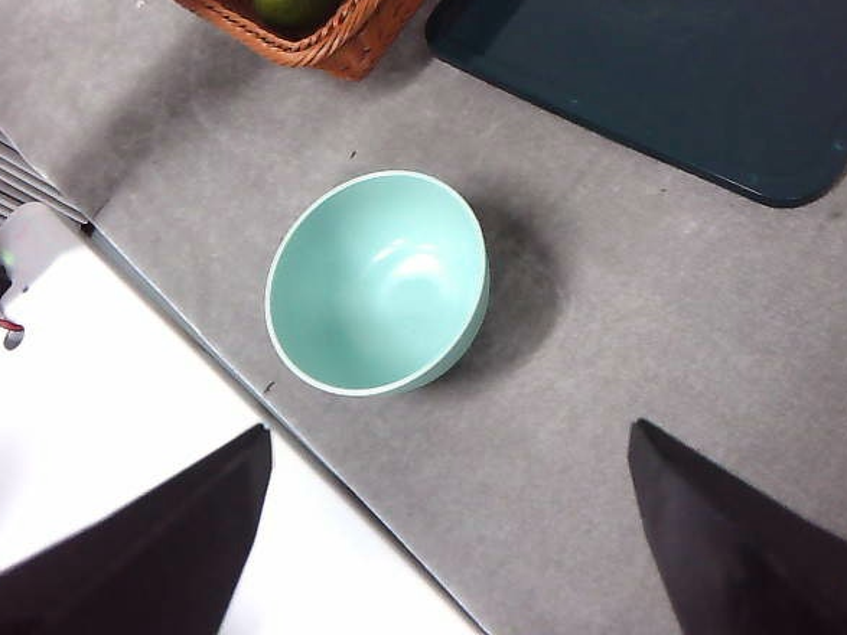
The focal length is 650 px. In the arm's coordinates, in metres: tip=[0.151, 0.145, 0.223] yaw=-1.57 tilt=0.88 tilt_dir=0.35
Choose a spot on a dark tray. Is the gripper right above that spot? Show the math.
Dark tray: at (670, 44)
Where the gripper would land: (618, 532)
Gap right in the picture: about 0.058 m
Gap up in the picture: about 0.259 m
Picture right, in the arm's axes = (cos(yaw), sin(yaw)) = (cos(-1.57), sin(-1.57)) = (0.001, -1.000)
Picture up, in the arm's axes = (-sin(yaw), cos(yaw)) = (1.000, 0.001)
Move = gap right * picture right + gap up * picture up = 0.058 * (0.001, -1.000) + 0.259 * (1.000, 0.001) = (0.259, -0.058) m
Goal = tip + move = (0.151, 0.145) + (0.259, -0.058) = (0.410, 0.087) m
Length of the move = sqrt(0.259^2 + (-0.058)^2) = 0.265 m
Lined up (within 0.02 m)? 0.265 >= 0.02, so no
